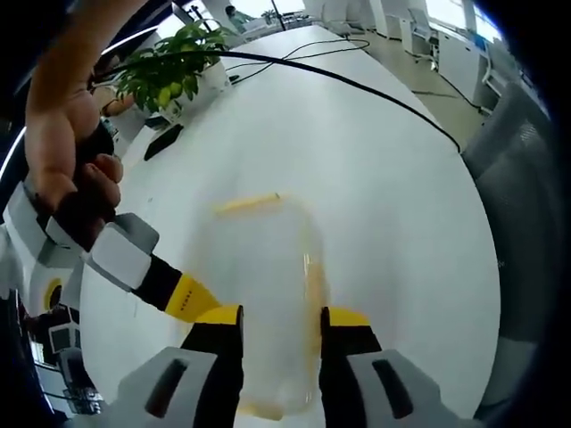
distance camera the point at (266, 213)
A. 112.1 cm
B. 24.3 cm
C. 11.3 cm
D. 52.2 cm
Answer: B
Let me know the depth of the point at (350, 358).
A. 3.9 cm
B. 5.5 cm
Answer: B
Could you work out the distance between the point at (293, 139) and the point at (293, 208)?
A. 12.8 cm
B. 41.0 cm
C. 22.9 cm
Answer: A
Range to the point at (293, 208)?
A. 15.0 cm
B. 23.4 cm
Answer: B
How far from the camera would you say the point at (442, 178) is?
A. 27.0 cm
B. 12.1 cm
C. 18.1 cm
D. 8.1 cm
Answer: C
Measure the straight-line distance from the point at (266, 213) to the point at (350, 358).
A. 20.4 cm
B. 9.6 cm
C. 43.4 cm
D. 92.6 cm
Answer: A
